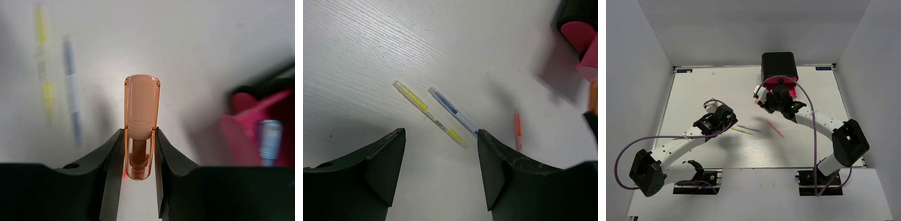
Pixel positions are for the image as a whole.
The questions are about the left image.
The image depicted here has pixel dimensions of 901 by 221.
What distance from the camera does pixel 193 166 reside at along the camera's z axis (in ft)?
0.25

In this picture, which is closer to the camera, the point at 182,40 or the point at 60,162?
the point at 60,162

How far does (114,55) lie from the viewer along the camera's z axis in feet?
0.84

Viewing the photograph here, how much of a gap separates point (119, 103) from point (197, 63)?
0.14 metres

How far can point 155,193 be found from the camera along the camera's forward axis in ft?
0.88

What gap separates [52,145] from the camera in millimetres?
230

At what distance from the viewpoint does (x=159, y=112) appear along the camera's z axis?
273mm

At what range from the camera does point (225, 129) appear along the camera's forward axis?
0.706 ft

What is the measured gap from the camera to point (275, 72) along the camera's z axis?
13.38 inches

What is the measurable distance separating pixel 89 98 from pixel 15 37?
115 mm

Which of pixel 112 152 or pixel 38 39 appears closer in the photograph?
pixel 112 152

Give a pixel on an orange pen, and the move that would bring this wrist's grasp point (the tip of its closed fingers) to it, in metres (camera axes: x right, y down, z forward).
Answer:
[141,101], offset (0.002, -0.025, -0.018)

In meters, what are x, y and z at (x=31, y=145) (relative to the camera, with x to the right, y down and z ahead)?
(-0.145, 0.041, 0.224)

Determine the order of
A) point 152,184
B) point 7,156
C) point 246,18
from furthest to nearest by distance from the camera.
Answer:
point 246,18 > point 152,184 > point 7,156

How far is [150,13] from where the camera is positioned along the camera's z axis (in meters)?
0.27

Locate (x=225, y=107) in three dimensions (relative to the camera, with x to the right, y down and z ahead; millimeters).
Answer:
(132, -10, 307)

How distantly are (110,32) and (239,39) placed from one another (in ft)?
0.74

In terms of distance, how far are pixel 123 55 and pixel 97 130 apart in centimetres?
11.2
